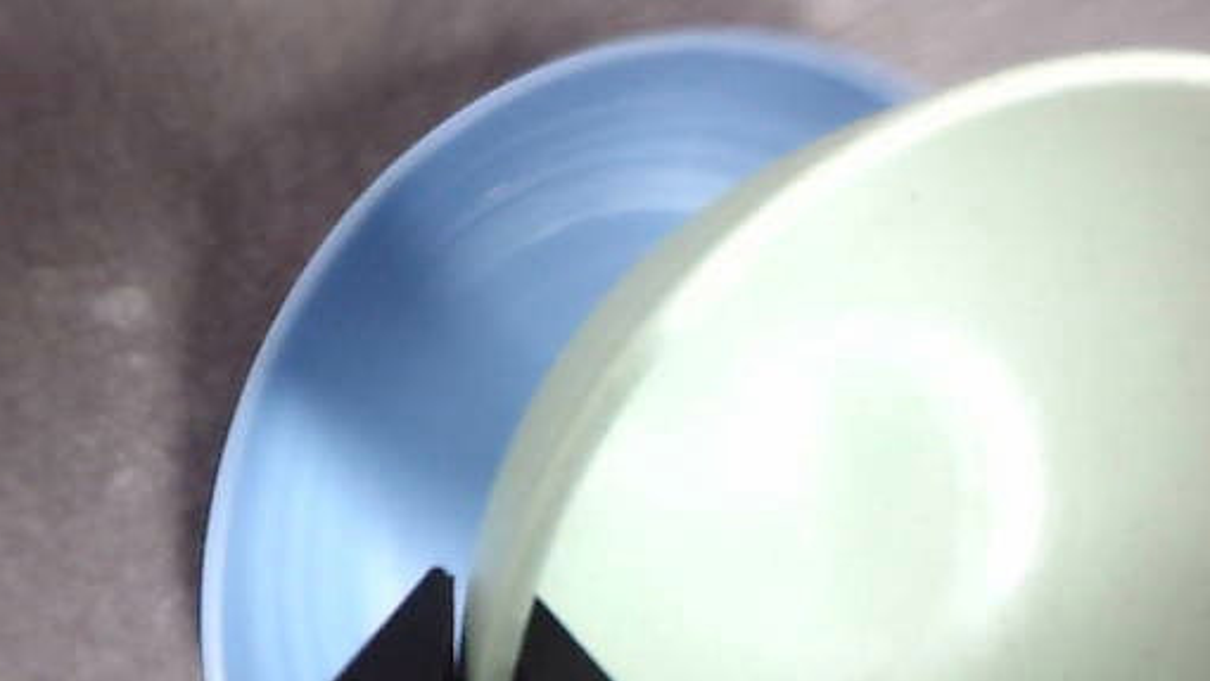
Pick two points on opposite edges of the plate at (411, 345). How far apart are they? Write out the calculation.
Physical size ≈ 14.4 cm
Opposite edges: (203, 613), (738, 32)
Apparent size = √((738 − 203)² + (613 − 32)²) = 790 px
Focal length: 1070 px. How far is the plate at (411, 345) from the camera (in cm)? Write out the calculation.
Distance = focal length × physical size ÷ apparent size = 1070 × 14.4 ÷ 790 = 19.5 cm
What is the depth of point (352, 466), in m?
0.200
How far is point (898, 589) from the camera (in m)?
0.169
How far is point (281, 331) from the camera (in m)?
0.179
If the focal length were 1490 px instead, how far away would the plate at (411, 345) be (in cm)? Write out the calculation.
Distance = focal length × physical size ÷ apparent size = 1490 × 14.4 ÷ 790 = 27.2 cm
